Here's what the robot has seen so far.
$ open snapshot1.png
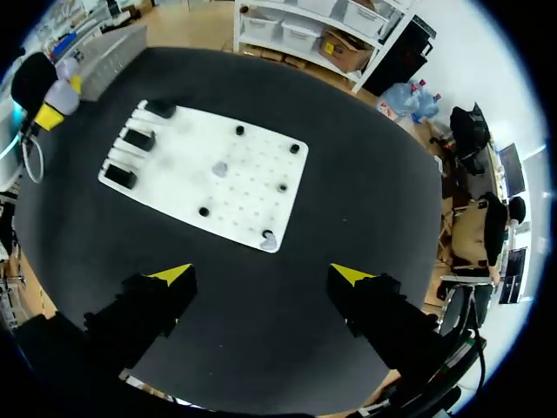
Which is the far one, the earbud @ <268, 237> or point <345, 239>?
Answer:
point <345, 239>
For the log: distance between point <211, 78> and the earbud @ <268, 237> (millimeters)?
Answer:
291
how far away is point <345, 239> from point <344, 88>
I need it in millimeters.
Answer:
1616
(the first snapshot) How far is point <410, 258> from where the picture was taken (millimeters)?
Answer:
253
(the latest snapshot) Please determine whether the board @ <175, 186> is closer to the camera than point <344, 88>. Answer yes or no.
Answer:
Yes
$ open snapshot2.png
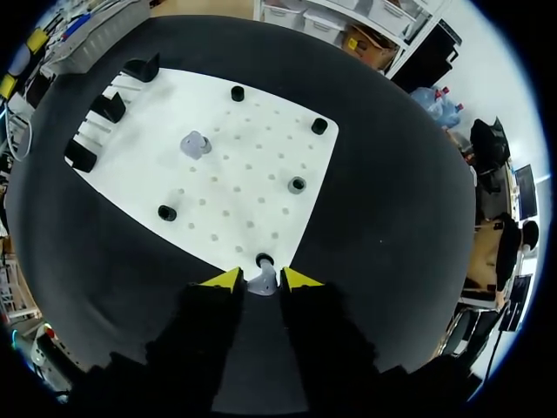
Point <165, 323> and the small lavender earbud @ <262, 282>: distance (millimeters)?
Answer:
111
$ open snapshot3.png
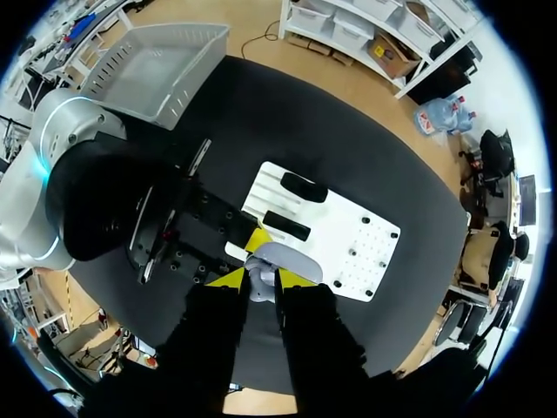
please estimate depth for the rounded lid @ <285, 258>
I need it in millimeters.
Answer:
109
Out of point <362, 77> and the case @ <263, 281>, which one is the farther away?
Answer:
point <362, 77>
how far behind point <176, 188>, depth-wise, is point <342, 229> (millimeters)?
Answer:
176
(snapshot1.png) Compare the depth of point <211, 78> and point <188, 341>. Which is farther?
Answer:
point <211, 78>
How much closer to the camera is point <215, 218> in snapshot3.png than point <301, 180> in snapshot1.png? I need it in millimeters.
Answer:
127
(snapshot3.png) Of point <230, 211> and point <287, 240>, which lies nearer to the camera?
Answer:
point <230, 211>
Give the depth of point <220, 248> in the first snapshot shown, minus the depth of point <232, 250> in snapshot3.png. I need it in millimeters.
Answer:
-60
